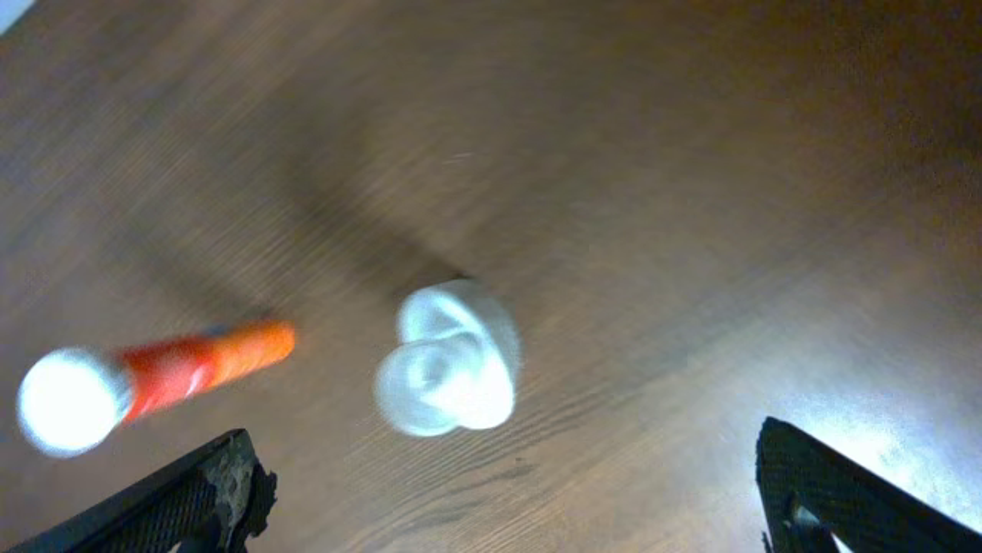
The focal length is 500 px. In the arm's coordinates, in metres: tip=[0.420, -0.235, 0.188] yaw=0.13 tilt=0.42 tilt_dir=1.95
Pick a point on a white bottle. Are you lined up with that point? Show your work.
White bottle: at (448, 375)
Spot straight below the gripper: (524, 328)
Offset right in the picture ≈ -0.018 m
Offset up in the picture ≈ 0.002 m
Picture right, in the arm's axes = (cos(yaw), sin(yaw)) = (cos(0.13), sin(0.13)) = (0.992, 0.130)
Picture up, in the arm's axes = (-sin(yaw), cos(yaw)) = (-0.130, 0.992)
Move = offset right * picture right + offset up * picture up = -0.018 * (0.992, 0.130) + 0.002 * (-0.130, 0.992) = (-0.018, 0.000) m
New position = tip + move = (0.420, -0.235) + (-0.018, 0.000) = (0.402, -0.235) m
Distance to move = sqrt((-0.018)^2 + 0.000^2) = 0.018 m
Lined up (within 0.02 m)? 0.018 < 0.02, so yes
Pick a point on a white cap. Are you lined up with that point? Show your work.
White cap: at (77, 392)
Spot straight below the gripper: (524, 328)
Offset right in the picture ≈ -0.146 m
Offset up in the picture ≈ -0.007 m
Picture right, in the arm's axes = (cos(yaw), sin(yaw)) = (cos(0.13), sin(0.13)) = (0.992, 0.130)
Picture up, in the arm's axes = (-sin(yaw), cos(yaw)) = (-0.130, 0.992)
Move = offset right * picture right + offset up * picture up = -0.146 * (0.992, 0.130) + (-0.007) * (-0.130, 0.992) = (-0.144, -0.026) m
New position = tip + move = (0.420, -0.235) + (-0.144, -0.026) = (0.276, -0.261) m
Distance to move = sqrt((-0.144)^2 + (-0.026)^2) = 0.146 m
Lined up (within 0.02 m)? 0.146 >= 0.02, so no
